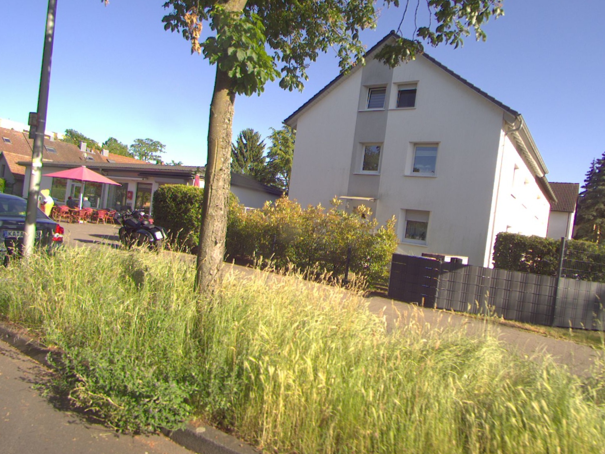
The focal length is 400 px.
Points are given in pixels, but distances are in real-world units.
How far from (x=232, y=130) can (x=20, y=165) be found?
119 feet

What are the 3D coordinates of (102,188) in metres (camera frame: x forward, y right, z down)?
(27.13, -12.88, -2.39)

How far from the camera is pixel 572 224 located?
40295mm

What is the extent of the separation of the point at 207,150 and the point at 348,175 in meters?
14.3

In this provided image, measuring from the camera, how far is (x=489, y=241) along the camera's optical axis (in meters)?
14.8

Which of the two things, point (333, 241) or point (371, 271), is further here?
point (333, 241)

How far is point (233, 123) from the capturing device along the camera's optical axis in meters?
4.68

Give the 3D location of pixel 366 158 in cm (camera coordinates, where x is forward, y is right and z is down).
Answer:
(2082, 337, -345)

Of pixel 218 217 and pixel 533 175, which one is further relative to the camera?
pixel 533 175

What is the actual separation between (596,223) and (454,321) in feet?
151

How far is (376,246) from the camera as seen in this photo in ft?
32.3

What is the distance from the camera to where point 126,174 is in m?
25.6

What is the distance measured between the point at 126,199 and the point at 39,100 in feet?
64.8

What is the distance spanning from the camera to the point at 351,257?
33.2 ft

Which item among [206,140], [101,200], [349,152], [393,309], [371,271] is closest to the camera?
[206,140]

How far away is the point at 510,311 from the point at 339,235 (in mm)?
4571

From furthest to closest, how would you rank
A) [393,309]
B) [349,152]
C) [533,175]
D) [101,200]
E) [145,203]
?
[145,203], [101,200], [533,175], [349,152], [393,309]

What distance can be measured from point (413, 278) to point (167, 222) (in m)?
8.87

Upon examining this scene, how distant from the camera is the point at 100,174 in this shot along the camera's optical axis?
90.0ft

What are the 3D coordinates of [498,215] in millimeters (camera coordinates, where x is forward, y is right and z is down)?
(15613, 8023, -464)

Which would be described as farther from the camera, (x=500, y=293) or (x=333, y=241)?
(x=333, y=241)

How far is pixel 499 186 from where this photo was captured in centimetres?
1472

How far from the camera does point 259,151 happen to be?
7417 cm
